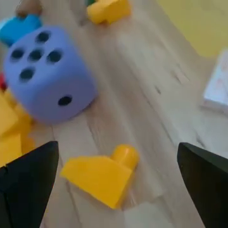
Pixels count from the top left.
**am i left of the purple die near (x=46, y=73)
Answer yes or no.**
No

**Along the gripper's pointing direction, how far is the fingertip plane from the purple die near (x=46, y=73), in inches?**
About 4.0 in, forward only.

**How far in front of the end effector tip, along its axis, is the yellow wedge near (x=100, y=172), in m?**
Close to 0.068 m.

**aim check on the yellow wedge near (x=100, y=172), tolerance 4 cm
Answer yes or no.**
No

